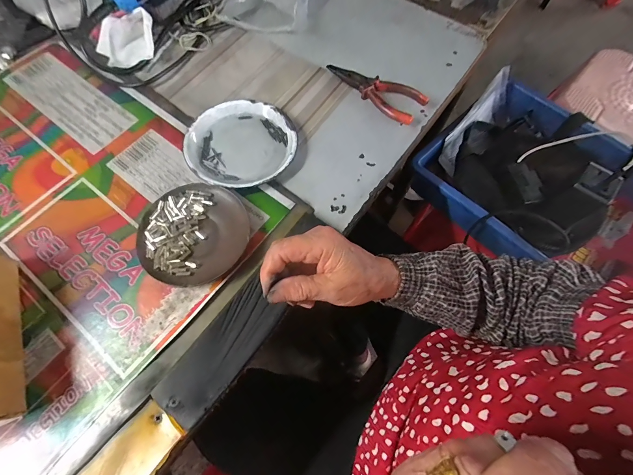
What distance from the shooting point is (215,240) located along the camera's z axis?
321 millimetres

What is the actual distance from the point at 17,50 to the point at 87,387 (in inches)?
19.45

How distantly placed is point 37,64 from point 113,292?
37.7 cm

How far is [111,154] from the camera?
1.220 ft

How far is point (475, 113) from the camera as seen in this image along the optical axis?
530 millimetres

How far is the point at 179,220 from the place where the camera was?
32.1 cm

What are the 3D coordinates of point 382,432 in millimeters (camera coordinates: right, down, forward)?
(74, 218, 333)

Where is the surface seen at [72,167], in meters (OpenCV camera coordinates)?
(-0.297, -0.085, 0.362)

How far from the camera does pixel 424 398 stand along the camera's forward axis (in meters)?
0.312

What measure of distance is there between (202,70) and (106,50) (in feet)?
0.450

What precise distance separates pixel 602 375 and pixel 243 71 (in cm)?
50.2

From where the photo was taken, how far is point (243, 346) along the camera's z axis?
11.07 inches

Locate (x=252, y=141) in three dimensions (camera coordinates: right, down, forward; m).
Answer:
(-0.082, -0.124, 0.382)

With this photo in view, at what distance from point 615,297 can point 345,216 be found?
24.4 centimetres

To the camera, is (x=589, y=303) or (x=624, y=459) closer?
(x=624, y=459)

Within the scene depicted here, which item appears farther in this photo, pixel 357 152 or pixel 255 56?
pixel 255 56

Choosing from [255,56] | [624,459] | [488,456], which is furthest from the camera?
[255,56]

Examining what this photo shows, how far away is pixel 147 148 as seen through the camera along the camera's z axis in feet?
1.223

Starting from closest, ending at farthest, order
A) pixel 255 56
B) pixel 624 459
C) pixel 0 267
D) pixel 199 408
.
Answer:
pixel 624 459
pixel 199 408
pixel 0 267
pixel 255 56

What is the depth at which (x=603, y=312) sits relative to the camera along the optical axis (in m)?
0.228

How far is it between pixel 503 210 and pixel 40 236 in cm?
63.7

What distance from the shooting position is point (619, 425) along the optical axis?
0.172 m

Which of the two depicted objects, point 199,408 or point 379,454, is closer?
point 199,408
